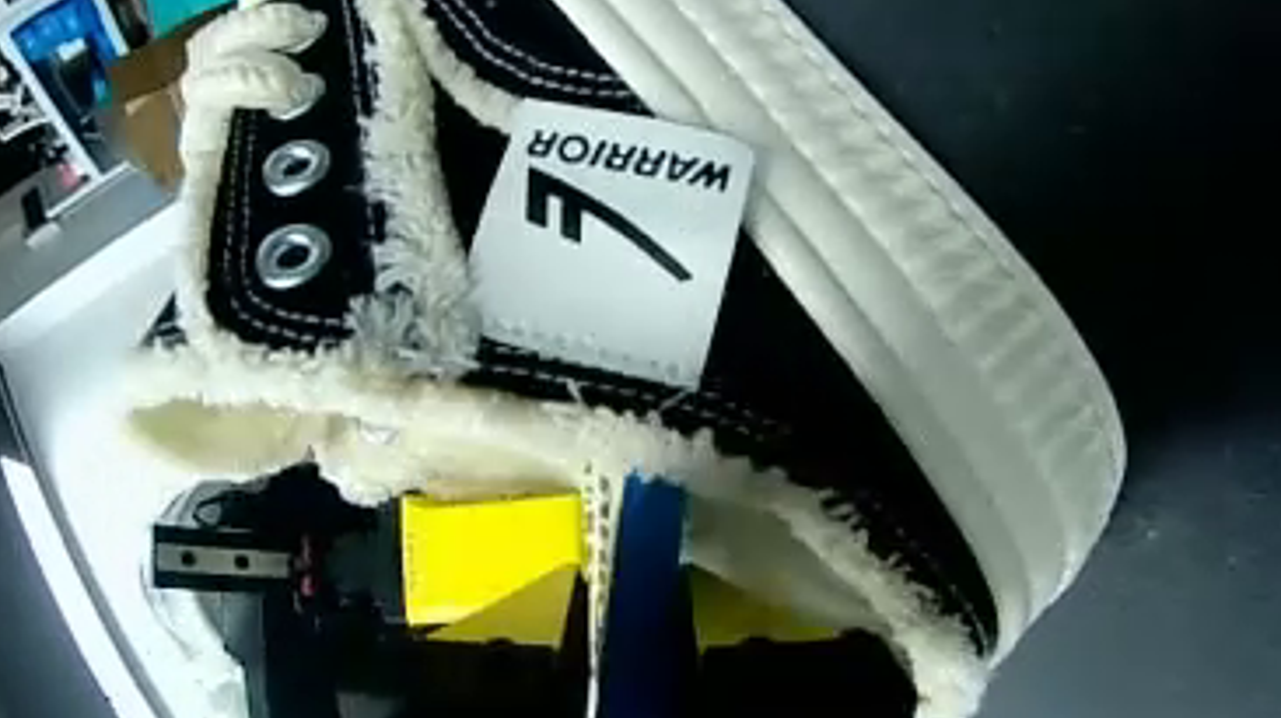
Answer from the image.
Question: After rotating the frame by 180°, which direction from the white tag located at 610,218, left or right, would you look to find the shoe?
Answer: left

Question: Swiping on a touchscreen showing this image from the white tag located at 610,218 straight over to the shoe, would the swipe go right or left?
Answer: right

